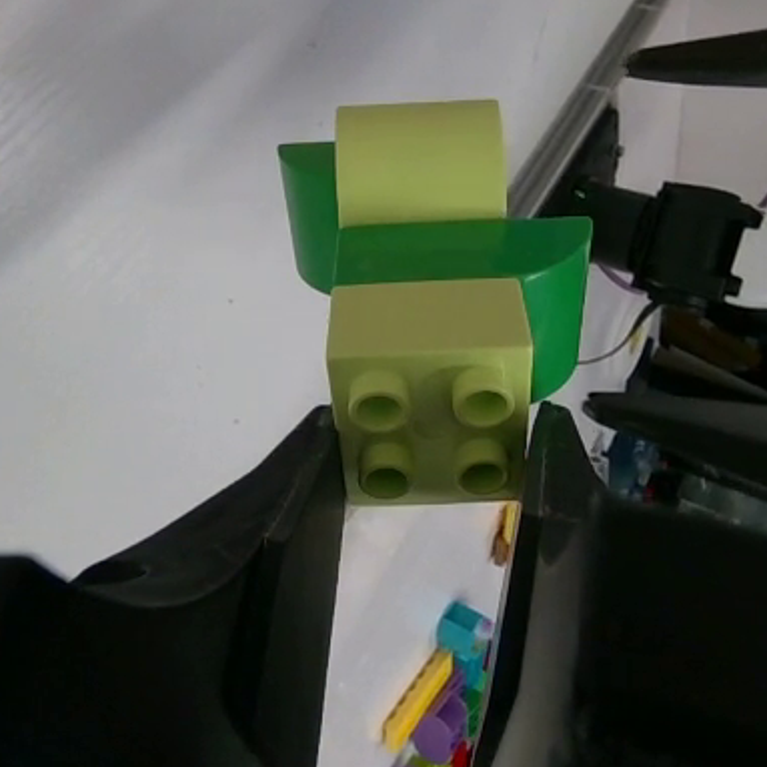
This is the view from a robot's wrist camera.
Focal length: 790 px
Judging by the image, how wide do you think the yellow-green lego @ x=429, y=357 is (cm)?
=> 3.1 centimetres
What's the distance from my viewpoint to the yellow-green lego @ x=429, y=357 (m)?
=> 0.121 metres
